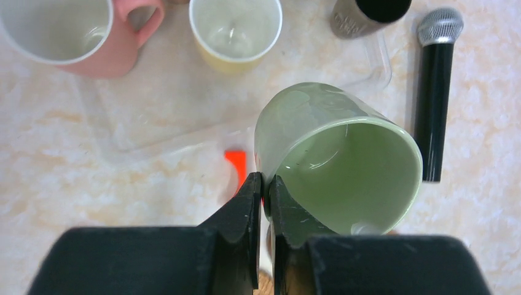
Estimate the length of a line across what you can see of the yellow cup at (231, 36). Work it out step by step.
Actual span: about 7.2 cm
Edges: (194, 36), (278, 36)
Span in the image = 278 - 194 = 84 px
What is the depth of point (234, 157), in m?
0.310
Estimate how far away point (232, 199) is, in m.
0.102
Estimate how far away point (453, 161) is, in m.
0.398
